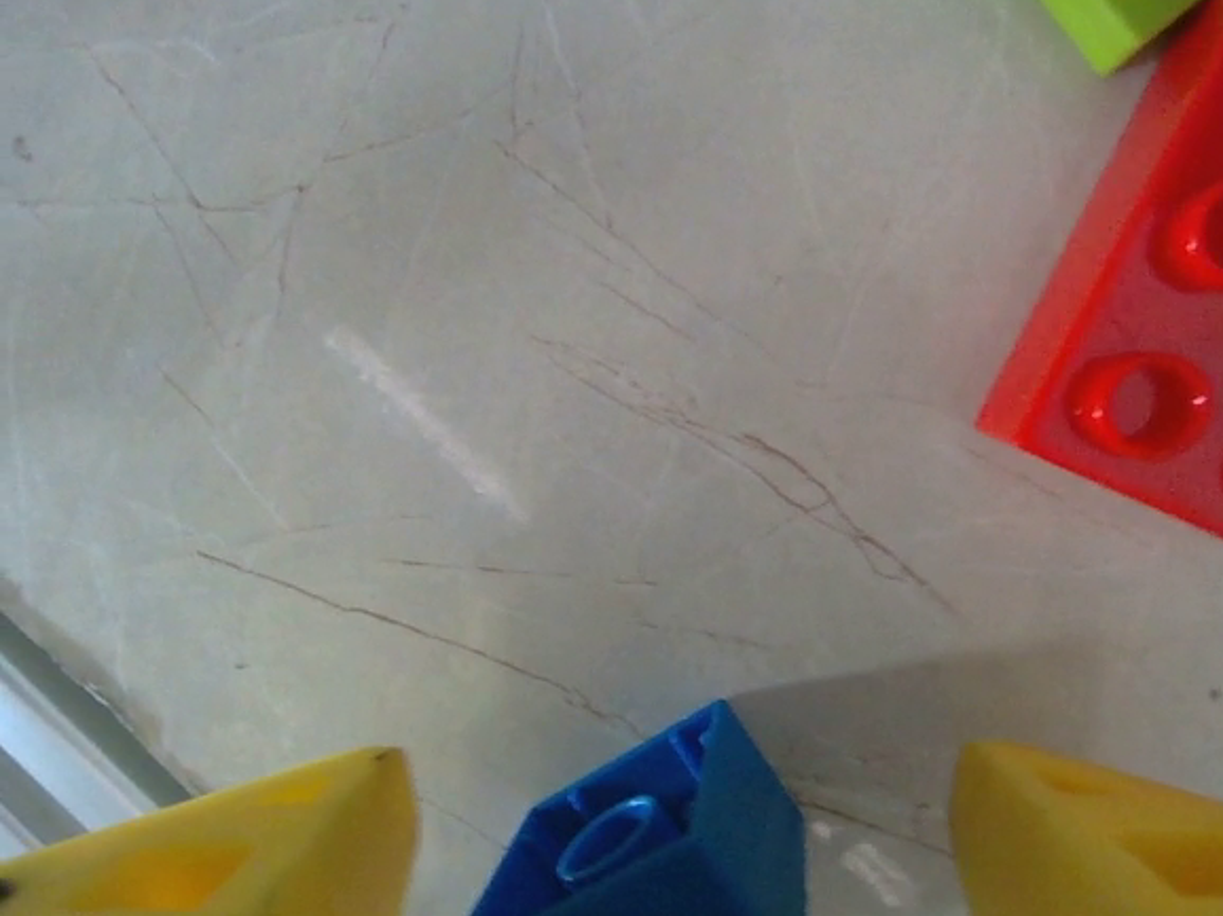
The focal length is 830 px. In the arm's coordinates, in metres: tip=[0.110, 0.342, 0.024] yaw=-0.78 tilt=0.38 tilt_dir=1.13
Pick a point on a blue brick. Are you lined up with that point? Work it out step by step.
Blue brick: at (637, 895)
Where the gripper would land: (680, 788)
Gap right in the picture ≈ -0.002 m
Gap up in the picture ≈ -0.002 m
Picture right, in the arm's axes = (cos(yaw), sin(yaw)) = (cos(-0.78), sin(-0.78)) = (0.711, -0.703)
Picture up, in the arm's axes = (-sin(yaw), cos(yaw)) = (0.703, 0.711)
Move = gap right × picture right + gap up × picture up = -0.002 × (0.711, -0.703) + (-0.002) × (0.703, 0.711) = (-0.003, 0.000) m
New position = tip + move = (0.110, 0.342) + (-0.003, 0.000) = (0.107, 0.342) m
Distance to move = √((-0.003)² + 0.000²) = 0.003 m
Lined up (within 0.02 m)? 0.003 < 0.02, so yes
